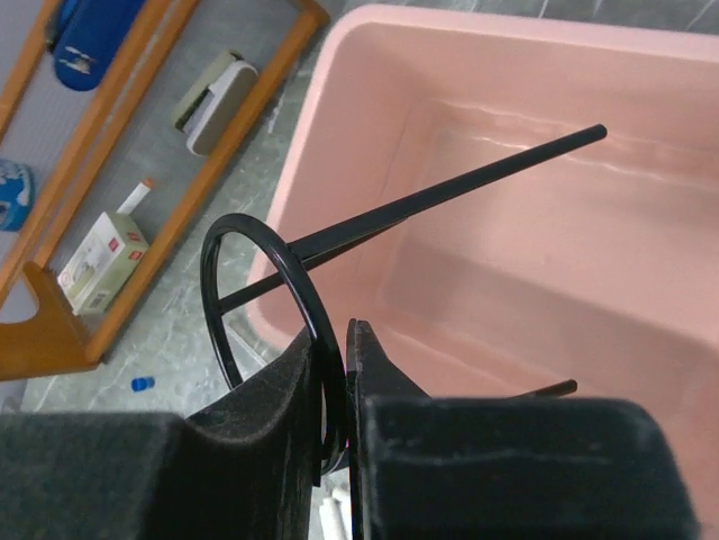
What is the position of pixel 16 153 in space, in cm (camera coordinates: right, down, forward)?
(-31.9, -10.8, 44.9)

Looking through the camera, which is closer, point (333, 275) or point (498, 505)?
point (498, 505)

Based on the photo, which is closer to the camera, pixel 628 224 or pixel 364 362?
pixel 364 362

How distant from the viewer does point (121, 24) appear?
370 mm

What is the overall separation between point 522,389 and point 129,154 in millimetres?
515

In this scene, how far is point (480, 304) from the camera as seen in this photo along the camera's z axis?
15.19 inches

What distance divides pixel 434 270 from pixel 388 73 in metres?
0.159

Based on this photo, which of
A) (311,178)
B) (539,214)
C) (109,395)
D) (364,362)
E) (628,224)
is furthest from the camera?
(109,395)

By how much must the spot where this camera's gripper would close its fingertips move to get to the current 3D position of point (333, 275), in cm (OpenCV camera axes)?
(-1.5, -1.4, 23.5)

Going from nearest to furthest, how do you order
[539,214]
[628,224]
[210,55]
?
[628,224] → [539,214] → [210,55]

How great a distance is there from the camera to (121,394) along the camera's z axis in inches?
23.07

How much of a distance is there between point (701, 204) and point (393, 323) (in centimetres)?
23.9

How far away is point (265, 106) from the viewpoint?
1.662ft

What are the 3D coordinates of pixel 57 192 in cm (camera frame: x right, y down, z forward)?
(-25.3, -6.5, 40.7)

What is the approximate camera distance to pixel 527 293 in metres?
0.369

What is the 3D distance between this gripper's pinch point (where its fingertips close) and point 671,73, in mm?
201

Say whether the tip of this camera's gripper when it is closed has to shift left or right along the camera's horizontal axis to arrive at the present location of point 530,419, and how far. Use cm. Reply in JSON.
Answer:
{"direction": "right", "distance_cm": 1.7}

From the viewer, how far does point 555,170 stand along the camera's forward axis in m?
0.364

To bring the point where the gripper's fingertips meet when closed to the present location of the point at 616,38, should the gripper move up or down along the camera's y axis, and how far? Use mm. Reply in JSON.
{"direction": "up", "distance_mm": 125}

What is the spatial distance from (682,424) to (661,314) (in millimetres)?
73

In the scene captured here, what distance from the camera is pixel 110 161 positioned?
60.5cm

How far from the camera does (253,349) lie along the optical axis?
19.41 inches

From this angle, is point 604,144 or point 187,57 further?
point 187,57

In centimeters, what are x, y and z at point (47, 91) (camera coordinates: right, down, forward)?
(-27.8, -15.9, 43.0)

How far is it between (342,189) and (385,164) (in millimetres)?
54

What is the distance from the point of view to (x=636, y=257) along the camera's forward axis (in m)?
0.336

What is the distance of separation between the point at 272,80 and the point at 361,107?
0.613ft
